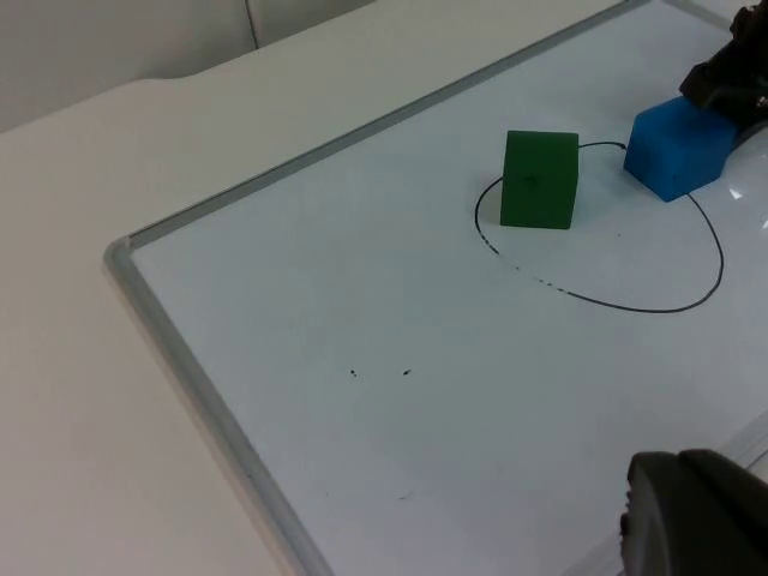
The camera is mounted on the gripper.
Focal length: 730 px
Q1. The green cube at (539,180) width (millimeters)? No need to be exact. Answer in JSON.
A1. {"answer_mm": 51}

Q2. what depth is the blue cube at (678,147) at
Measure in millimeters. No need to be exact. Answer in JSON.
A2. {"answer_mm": 511}

